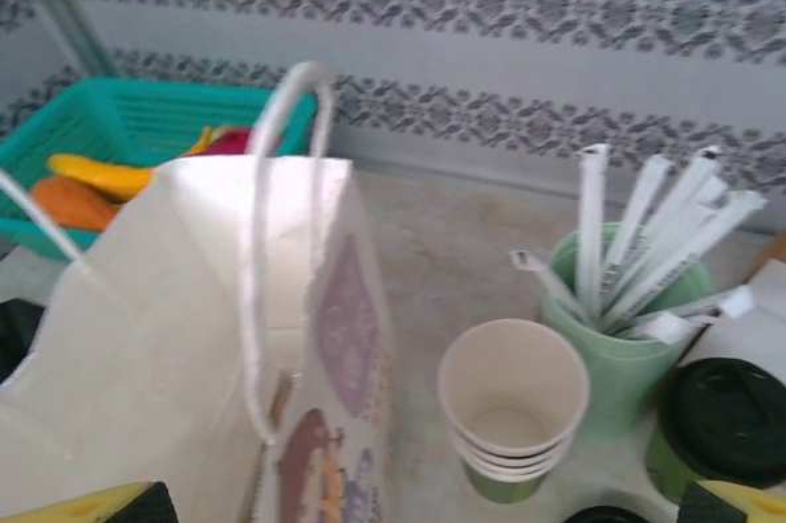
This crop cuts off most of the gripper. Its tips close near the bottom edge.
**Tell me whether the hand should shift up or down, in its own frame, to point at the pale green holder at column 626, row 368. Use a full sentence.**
To aim directly at the pale green holder at column 626, row 368, the end effector must shift, in its own frame, down.

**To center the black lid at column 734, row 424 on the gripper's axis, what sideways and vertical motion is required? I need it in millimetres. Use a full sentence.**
The alignment correction needed for the black lid at column 734, row 424 in gripper coordinates is 191 mm right and 128 mm down.

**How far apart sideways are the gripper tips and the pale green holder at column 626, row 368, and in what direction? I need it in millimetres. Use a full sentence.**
Compared with the fingertips, the pale green holder at column 626, row 368 sits off to the side by 133 mm right.

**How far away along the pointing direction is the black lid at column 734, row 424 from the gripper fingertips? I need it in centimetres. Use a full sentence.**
Moving straight along its axis, the tool tip reaches the level of the black lid at column 734, row 424 after 18.6 cm.

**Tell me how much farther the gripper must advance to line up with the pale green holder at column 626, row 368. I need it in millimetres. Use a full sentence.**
The remaining forward travel before the fingers are even with the pale green holder at column 626, row 368 is 221 mm.

